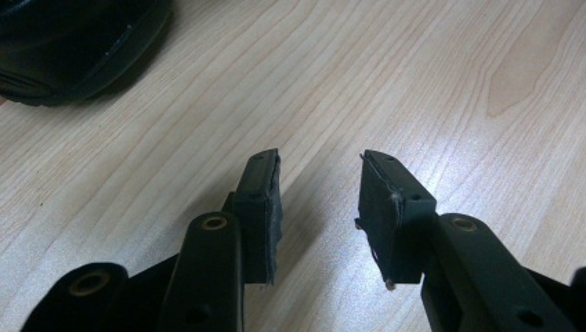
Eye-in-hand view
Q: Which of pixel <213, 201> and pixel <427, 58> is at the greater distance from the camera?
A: Pixel <427, 58>.
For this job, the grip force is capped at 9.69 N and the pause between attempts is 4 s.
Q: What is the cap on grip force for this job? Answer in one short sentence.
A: The grip force is capped at 9.69 N.
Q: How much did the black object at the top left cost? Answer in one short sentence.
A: I can't tell its price from the photo.
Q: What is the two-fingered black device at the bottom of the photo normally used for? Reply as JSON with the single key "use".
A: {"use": "gripping and holding objects"}
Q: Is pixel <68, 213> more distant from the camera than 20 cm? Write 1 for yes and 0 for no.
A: 0
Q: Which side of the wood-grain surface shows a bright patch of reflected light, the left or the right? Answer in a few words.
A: The right side
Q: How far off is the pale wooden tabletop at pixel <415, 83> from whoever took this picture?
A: 15.7 cm.
